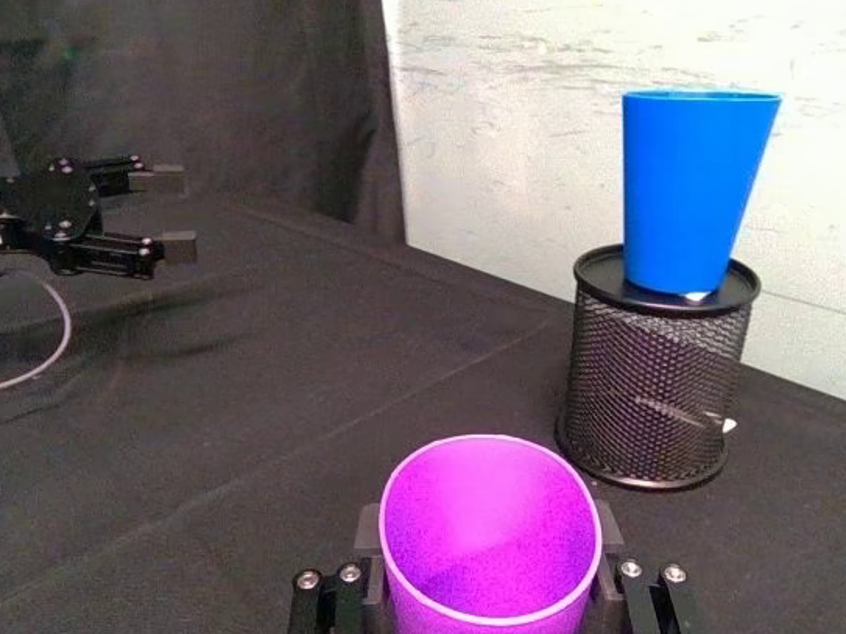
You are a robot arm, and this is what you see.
the blue cup at 695,145 length estimate:
0.09m
required jaw opening for the blue cup at 695,145:
0.05m
d(the purple cup at 488,519, the blue cup at 695,145):
0.17m
